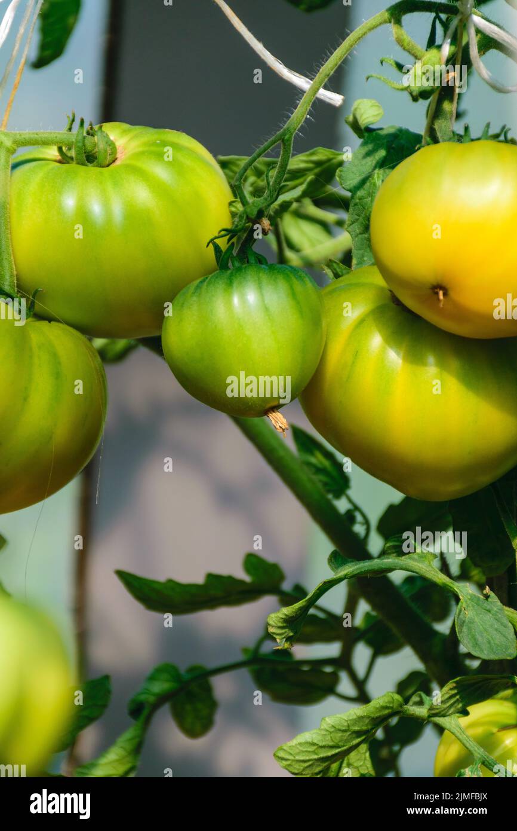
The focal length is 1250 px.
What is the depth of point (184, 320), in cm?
39.2
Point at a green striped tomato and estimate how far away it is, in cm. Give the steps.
Pixel: (117, 229)
Edge pixels: (19, 286), (220, 170)
Span in the image = sqrt((220 - 19)^2 + (286 - 170)^2) = 232 px
Actual span: about 7.8 cm
Depth = focal length * actual span / span in the image = 1250 * 7.8 / 232 = 42.0 cm
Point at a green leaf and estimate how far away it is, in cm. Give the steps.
Pixel: (205, 590)
Edge pixels: (134, 596), (283, 579)
Span in the image = sqrt((283 - 134)^2 + (596 - 579)^2) = 150 px
Actual span: about 6.5 cm
Depth = focal length * actual span / span in the image = 1250 * 6.5 / 150 = 54.2 cm
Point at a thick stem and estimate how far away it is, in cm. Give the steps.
Pixel: (351, 549)
Edge pixels: (249, 419), (448, 678)
Span in the image = sqrt((448 - 249)^2 + (678 - 419)^2) = 327 px
Actual span: about 12.8 cm
Depth = focal length * actual span / span in the image = 1250 * 12.8 / 327 = 48.9 cm
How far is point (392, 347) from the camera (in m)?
0.409
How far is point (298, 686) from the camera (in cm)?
55.8
